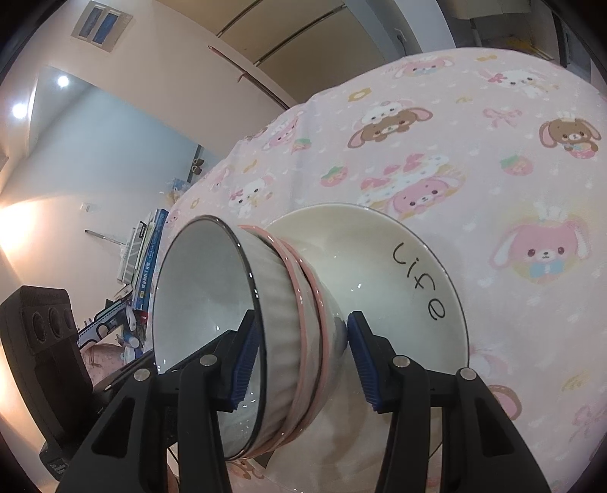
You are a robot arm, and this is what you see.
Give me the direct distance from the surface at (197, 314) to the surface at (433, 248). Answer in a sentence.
distance from the surface at (197, 314) to the surface at (433, 248) is roughly 17.2 centimeters
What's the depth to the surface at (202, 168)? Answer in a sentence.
The depth of the surface at (202, 168) is 280.6 centimeters.
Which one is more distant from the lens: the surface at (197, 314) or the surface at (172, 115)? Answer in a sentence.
Checking the surface at (197, 314) against the surface at (172, 115), the farther from the camera turns out to be the surface at (172, 115).
